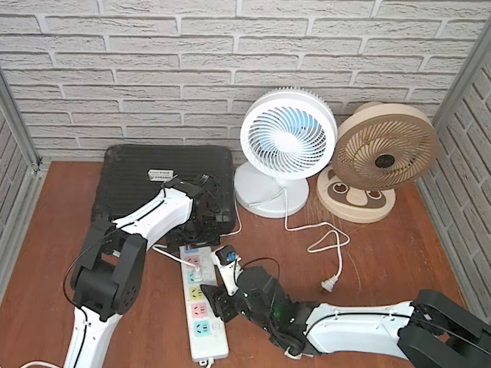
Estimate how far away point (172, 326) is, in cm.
90.6
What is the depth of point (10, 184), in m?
1.141
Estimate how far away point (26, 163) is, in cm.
123.9
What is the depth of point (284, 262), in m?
1.010
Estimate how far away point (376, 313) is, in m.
0.555
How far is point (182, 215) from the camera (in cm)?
74.0
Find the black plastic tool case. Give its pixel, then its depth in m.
(129, 174), 1.088 m
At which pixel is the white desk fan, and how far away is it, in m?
(286, 143), 0.937 m
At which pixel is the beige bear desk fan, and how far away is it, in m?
(381, 149), 0.920 m
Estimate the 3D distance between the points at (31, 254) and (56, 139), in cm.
36.9
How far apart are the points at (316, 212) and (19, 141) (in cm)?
87.7
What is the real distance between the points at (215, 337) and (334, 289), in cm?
31.1
